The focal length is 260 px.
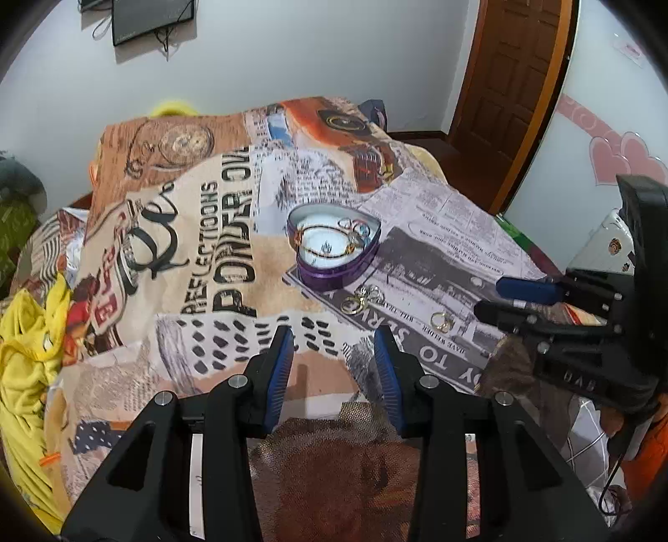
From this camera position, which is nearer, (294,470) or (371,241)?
(294,470)

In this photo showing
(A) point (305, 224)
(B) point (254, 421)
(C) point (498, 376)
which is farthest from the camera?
(A) point (305, 224)

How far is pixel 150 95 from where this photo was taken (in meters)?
0.77

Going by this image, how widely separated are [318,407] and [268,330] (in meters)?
0.08

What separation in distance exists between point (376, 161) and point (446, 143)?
1990 mm

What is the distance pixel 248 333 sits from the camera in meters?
0.20

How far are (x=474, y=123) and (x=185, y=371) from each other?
2.22 m

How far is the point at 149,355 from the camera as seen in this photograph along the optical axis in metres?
0.14

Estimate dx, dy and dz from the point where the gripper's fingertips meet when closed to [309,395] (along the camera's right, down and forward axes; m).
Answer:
(-0.016, 0.047, 0.021)

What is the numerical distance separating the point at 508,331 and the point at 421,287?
0.386 feet

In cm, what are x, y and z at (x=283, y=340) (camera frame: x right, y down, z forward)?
(-2.2, 3.0, 10.5)

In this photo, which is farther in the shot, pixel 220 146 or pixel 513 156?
pixel 513 156

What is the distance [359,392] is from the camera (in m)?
0.17

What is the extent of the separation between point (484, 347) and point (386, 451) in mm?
129

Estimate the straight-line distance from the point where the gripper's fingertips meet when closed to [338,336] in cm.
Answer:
8.5

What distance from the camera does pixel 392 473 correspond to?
0.12 metres

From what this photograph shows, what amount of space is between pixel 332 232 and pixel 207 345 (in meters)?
0.17

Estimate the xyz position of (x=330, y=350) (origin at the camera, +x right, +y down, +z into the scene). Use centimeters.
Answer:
(-0.3, 6.5, 19.8)

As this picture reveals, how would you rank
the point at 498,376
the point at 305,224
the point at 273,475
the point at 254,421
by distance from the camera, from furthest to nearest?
the point at 305,224, the point at 498,376, the point at 273,475, the point at 254,421

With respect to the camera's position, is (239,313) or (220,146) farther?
(220,146)

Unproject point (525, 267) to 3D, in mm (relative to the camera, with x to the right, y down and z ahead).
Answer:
(251, -1, 271)

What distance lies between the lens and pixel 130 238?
0.784 feet

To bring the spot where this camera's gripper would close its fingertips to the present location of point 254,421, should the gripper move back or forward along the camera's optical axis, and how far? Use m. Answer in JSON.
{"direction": "back", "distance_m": 0.069}

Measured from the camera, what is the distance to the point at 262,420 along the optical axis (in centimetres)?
6.2

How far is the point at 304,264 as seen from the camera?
0.23m

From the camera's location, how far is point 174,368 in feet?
0.47

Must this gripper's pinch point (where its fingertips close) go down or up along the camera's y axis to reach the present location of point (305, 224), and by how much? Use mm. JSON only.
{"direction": "up", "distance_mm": 85}
